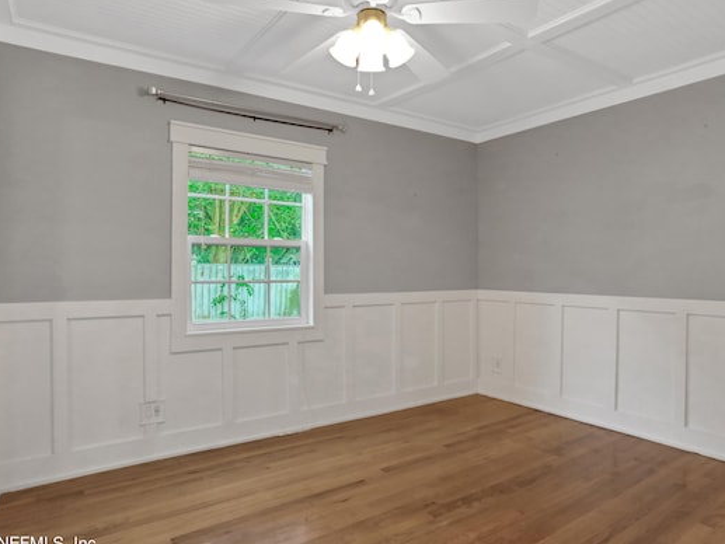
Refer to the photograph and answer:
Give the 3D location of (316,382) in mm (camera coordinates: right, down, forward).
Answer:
(-352, 848, 3908)

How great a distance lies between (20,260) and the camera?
291 cm

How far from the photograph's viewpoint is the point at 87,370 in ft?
10.1

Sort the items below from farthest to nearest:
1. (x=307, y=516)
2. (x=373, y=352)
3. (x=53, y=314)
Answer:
(x=373, y=352) → (x=53, y=314) → (x=307, y=516)

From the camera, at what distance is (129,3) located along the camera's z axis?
8.67 feet

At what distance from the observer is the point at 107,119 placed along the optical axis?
315 cm

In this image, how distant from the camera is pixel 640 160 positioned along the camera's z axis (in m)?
3.58

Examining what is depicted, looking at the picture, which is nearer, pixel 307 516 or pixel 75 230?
pixel 307 516

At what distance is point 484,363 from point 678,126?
258cm

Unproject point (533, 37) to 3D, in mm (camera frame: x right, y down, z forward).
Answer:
(983, -1347, 2833)

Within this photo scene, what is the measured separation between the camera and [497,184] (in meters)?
4.71

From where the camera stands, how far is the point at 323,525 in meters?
2.40

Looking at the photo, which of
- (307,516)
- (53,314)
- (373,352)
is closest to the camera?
(307,516)

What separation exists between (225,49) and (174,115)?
0.55 m

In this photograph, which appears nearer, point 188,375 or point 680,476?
point 680,476

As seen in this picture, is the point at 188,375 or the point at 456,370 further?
the point at 456,370

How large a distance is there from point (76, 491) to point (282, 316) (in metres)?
1.67

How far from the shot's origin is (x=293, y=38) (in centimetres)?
296

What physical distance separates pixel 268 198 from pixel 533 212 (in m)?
2.28

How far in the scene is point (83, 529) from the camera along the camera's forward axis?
2419 mm

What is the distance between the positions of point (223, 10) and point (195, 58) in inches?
27.1

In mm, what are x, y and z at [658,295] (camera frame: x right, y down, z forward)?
(2108, 164, 3473)

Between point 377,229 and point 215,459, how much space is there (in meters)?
2.12
